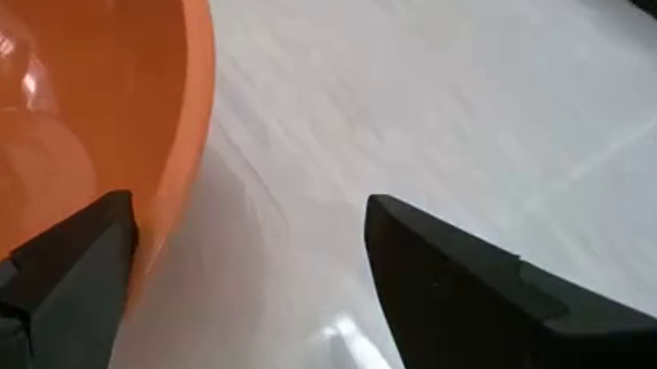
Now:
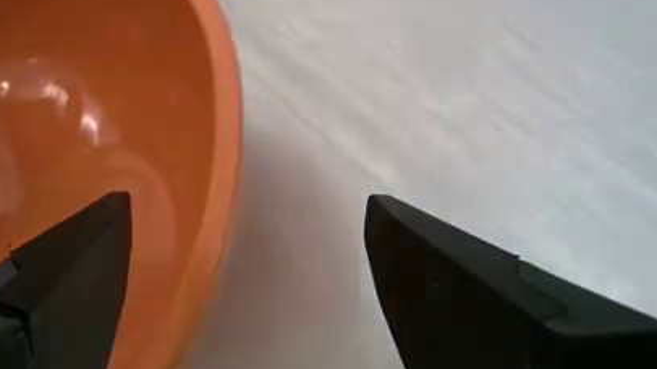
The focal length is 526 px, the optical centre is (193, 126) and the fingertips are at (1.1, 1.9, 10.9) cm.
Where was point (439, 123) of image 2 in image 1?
[373, 160]
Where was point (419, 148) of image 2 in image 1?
[350, 176]
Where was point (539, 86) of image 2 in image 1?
[470, 147]
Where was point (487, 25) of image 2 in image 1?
[436, 81]
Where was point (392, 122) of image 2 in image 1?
[330, 148]
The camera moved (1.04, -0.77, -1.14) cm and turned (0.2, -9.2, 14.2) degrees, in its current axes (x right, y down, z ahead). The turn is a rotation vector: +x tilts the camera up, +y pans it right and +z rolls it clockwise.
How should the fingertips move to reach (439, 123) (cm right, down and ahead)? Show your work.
Match in image 1: (373, 160)
Lens distortion: small
With the camera's turn undone = (373, 160) rotated by (-0.2, 9.2, -14.2) degrees = (476, 105)
Parallax in x = 476 − 439 = 37 px
Pixels from centre = 476 − 193 = 283 px
Depth = (focal length × move right − pixels from centre × move ahead) ÷ parallax = (526 × 1.04 − 283 × (-1.14)) ÷ 37 = (547.04 − (-322.62)) ÷ 37 = 869.66 ÷ 37 = 23.5 cm
Right of the camera = (x − centre x) × depth ÷ focal length = (439 − 193) × 23.5 ÷ 526 = 11.0 cm
Down from the camera = (y − centre y) × depth ÷ focal length = (123 − 126) × 23.5 ÷ 526 = -0.1 cm
From the fingertips = (right, down, depth) − fingertips = (11.0, -0.1, 23.5) − (1.1, 1.9, 10.9) = (9.9, -2.0, 12.6) cm
Would closing now pinch that exact spot? no
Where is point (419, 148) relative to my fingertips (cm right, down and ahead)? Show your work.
Match in image 1: (350, 176)
Lens distortion: small
With the camera's turn undone = (350, 176) rotated by (-0.2, 9.2, -14.2) degrees = (455, 128)
Parallax in x = 455 − 419 = 36 px
Pixels from centre = 455 − 193 = 262 px
Depth = (focal length × move right − pixels from centre × move ahead) ÷ parallax = (526 × 1.04 − 262 × (-1.14)) ÷ 36 = (547.04 − (-298.68)) ÷ 36 = 845.72 ÷ 36 = 23.5 cm
Right of the camera = (x − centre x) × depth ÷ focal length = (419 − 193) × 23.5 ÷ 526 = 10.1 cm
Down from the camera = (y − centre y) × depth ÷ focal length = (148 − 126) × 23.5 ÷ 526 = 1.0 cm
From the fingertips = (right, down, depth) − fingertips = (10.1, 1.0, 23.5) − (1.1, 1.9, 10.9) = (9.0, -0.9, 12.6) cm
Would closing now pinch that exact spot? no
